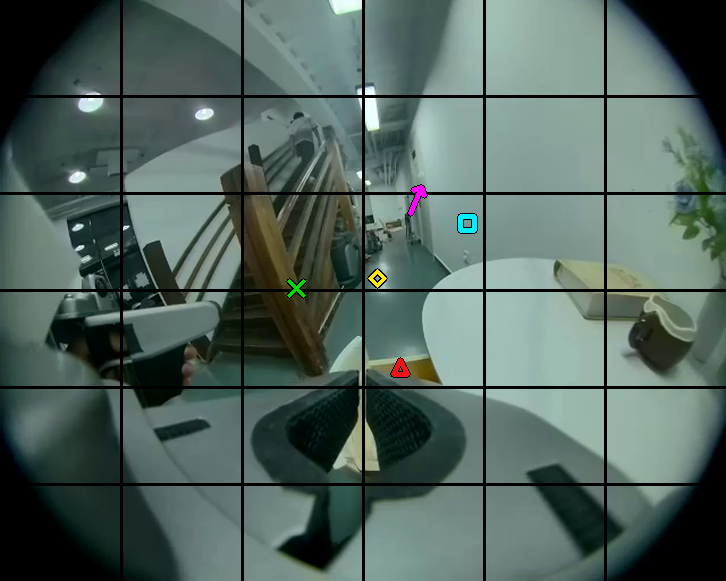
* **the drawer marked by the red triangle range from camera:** 0.36 m.
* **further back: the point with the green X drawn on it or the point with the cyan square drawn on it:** The point with the cyan square drawn on it.
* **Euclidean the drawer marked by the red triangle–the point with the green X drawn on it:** 0.73 m.
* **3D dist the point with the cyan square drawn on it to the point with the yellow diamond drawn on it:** 1.38 m.
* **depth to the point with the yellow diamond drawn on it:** 2.38 m.
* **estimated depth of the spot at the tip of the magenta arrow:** 2.48 m.
